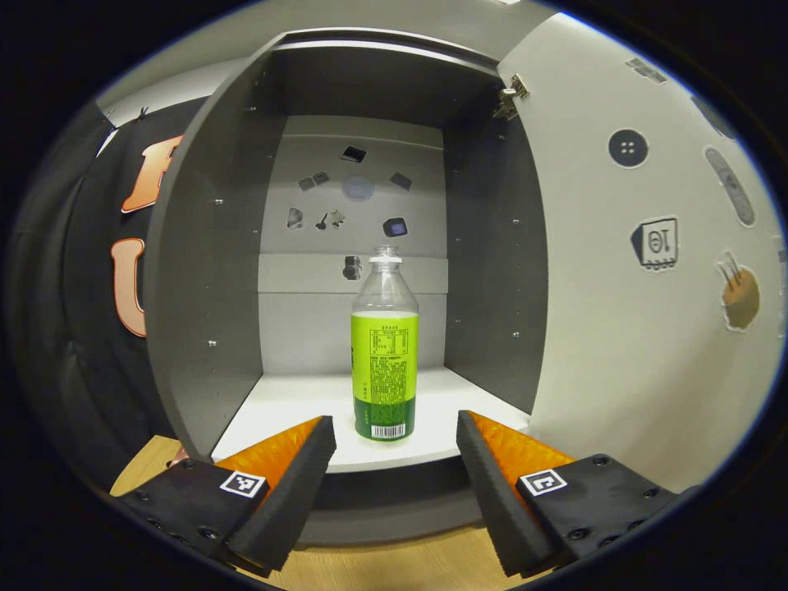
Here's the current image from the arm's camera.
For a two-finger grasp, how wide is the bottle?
0.060 m.
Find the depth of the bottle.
0.220 m.
